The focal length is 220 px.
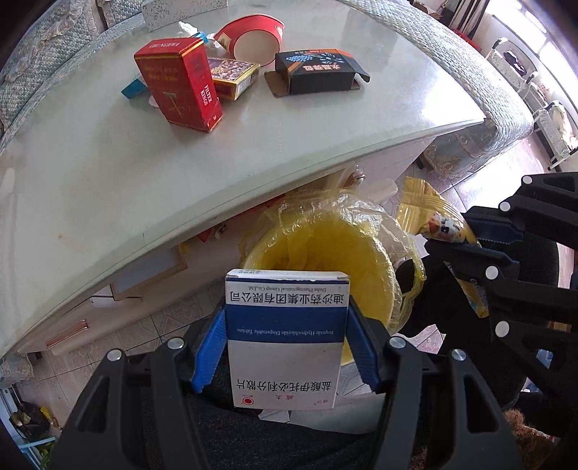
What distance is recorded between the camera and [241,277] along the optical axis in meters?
0.103

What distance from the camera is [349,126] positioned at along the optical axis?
18.7cm

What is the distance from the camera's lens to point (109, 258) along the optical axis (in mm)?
150

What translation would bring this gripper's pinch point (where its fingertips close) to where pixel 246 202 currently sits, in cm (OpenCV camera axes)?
(-3.1, -6.7, 4.0)

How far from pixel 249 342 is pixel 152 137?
208 mm

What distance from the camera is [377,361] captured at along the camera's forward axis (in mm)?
65

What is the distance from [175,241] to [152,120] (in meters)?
0.142

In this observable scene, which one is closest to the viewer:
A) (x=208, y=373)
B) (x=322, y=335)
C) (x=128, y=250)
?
(x=208, y=373)

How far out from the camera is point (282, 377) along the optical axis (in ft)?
0.339

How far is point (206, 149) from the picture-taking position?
0.174m

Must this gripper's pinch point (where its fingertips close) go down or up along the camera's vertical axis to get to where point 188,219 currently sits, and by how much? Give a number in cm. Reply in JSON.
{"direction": "up", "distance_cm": 5.4}

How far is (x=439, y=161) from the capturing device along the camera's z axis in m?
0.569

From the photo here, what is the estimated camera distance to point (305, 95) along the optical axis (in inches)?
7.61

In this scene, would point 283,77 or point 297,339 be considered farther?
point 283,77

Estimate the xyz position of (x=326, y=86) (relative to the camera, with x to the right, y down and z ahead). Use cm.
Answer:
(4.3, -16.8, 19.0)

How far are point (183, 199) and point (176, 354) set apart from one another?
0.434 ft

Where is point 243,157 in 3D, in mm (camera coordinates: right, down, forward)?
(-36, -73, 174)

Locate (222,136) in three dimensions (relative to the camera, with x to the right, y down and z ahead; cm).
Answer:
(-5.7, -9.7, 17.7)

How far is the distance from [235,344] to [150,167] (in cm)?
17.0

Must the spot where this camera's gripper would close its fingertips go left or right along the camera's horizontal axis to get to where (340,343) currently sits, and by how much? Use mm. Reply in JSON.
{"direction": "right", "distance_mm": 28}

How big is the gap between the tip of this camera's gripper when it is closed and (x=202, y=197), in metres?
0.104

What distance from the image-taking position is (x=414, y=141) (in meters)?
0.198

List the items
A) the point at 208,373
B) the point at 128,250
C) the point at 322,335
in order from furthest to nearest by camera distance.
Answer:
the point at 128,250 → the point at 322,335 → the point at 208,373

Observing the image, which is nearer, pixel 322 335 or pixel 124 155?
pixel 322 335

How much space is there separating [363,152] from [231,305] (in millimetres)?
169

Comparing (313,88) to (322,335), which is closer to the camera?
(322,335)

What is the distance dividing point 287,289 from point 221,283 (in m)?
0.537
